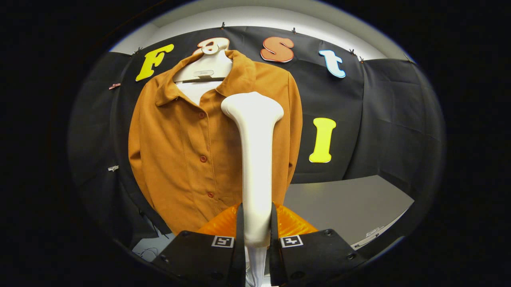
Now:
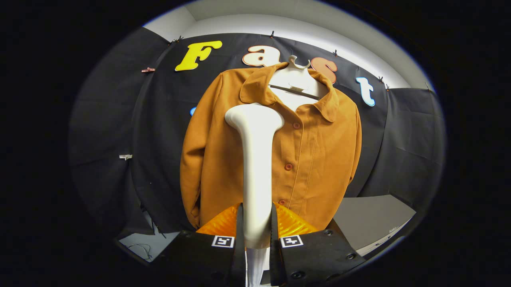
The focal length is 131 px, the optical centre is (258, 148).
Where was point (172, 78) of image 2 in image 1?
[135, 88]
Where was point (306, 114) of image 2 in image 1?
[210, 101]
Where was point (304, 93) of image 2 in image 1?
[213, 79]
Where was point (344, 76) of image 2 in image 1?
[304, 51]
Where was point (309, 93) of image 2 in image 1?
[219, 76]
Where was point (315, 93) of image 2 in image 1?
[225, 74]
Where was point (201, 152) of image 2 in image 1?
[139, 155]
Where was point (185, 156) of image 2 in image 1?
[130, 160]
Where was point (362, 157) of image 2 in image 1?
[338, 134]
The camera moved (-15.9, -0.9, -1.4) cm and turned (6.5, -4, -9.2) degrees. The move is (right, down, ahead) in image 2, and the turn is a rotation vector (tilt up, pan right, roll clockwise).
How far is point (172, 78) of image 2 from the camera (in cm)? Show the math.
Same point in image 1: (135, 88)
Lens distortion: too large to triangulate
Depth by eye ≈ 56.7 cm
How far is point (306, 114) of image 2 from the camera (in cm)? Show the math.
Same point in image 1: (210, 101)
Lens distortion: too large to triangulate
Depth by eye ≈ 25.2 cm
